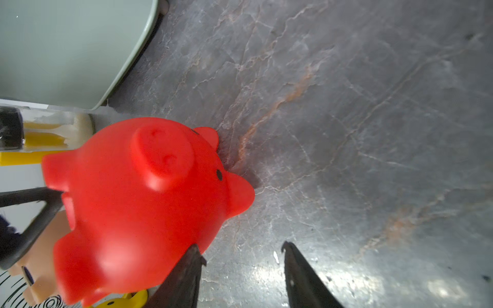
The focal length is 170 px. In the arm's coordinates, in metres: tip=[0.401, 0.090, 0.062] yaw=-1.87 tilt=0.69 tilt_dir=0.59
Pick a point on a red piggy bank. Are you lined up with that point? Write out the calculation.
Red piggy bank: pixel (151, 196)
Where the gripper would land if lowered vertically: (276, 218)
Gap right in the image ≈ -0.029 m
Gap up in the image ≈ 0.033 m
Image right, in the arm's axes = (cos(yaw), sin(yaw)) = (cos(-1.87), sin(-1.87)) = (-0.295, -0.956)
Image up, in the arm's axes = (-sin(yaw), cos(yaw)) = (0.956, -0.295)
Move = gap right × image right + gap up × image up = -0.029 × (-0.295, -0.956) + 0.033 × (0.956, -0.295) = (0.040, 0.018) m
Target = tip + move = (0.401, 0.090) + (0.040, 0.018) = (0.441, 0.108) m
Distance to move = √(0.040² + 0.018²) = 0.044 m
Lined up (within 0.02 m)? 0.044 ≥ 0.02, so no
